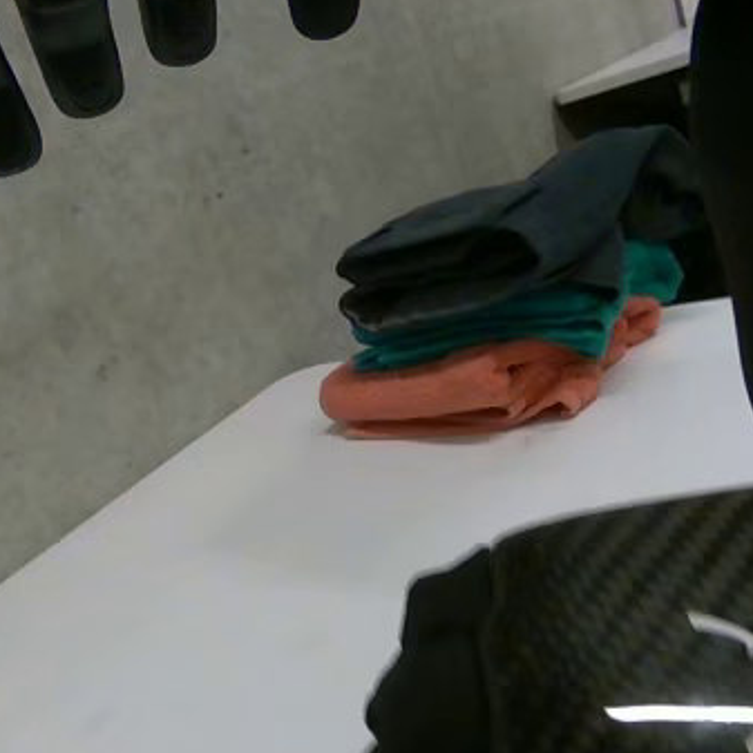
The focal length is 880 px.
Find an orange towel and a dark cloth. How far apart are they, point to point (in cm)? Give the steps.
Orange towel: at (503, 385), depth: about 57.8 cm
Dark cloth: at (463, 253), depth: about 58.1 cm
Gap across the image: about 9.1 cm
Depth gap = 58.1 - 57.8 = 0.3 cm
Total distance = sqrt(gap across the image^2 + depth gap^2) = sqrt(9.1^2 + 0.3^2) = 9.1 cm
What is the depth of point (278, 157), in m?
1.020
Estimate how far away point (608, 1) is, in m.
2.036
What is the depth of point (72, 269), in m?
0.776
